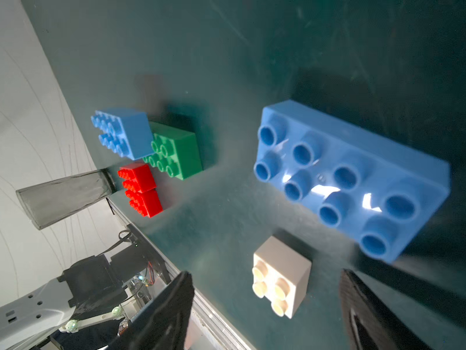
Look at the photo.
With view-space z negative in front of the camera, would the green building block at pixel (175,158) or the blue brick at pixel (373,187) have a z of smaller magnitude? Select the blue brick at pixel (373,187) or the green building block at pixel (175,158).
A: the blue brick
B: the green building block
A
For the slowest grab of the blue brick at pixel (373,187), should the gripper parked at the left or right edge of the picture be used?
A: left
B: right
A
Which of the green building block at pixel (175,158) or the blue brick at pixel (373,187) could the wrist camera touch with a longer straight move?
A: the green building block
B: the blue brick
A
Which direction, right or left, should a viewer glance to move from the blue brick at pixel (373,187) over to the green building block at pixel (175,158) in this picture?
A: right
B: left
B
